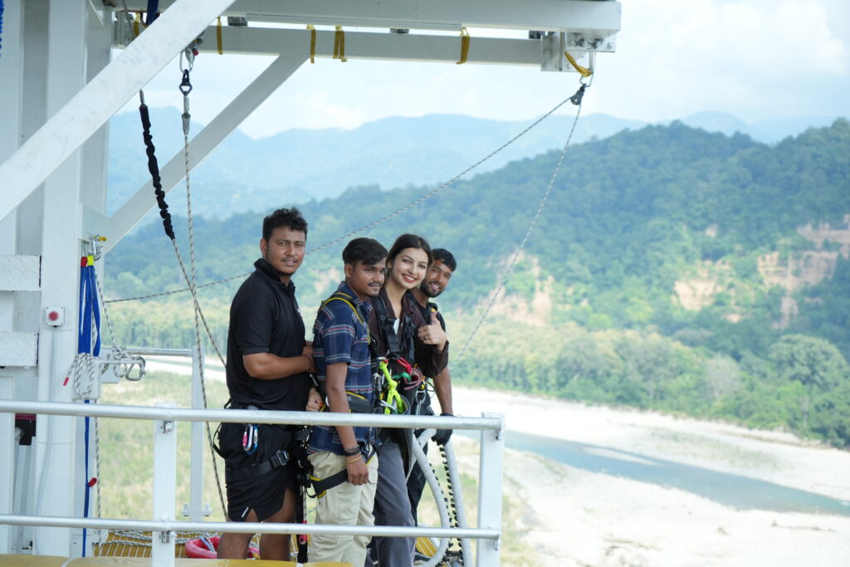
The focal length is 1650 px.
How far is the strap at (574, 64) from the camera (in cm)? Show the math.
Edges: (564, 54), (593, 74)
True size ~ 19.0 cm
Size in pixels = sqrt((593 - 564)**2 + (74 - 54)**2) = 35 px
Distance = focal length * true size / size in pixels = 1650 * 19.0 / 35 = 895.7 cm
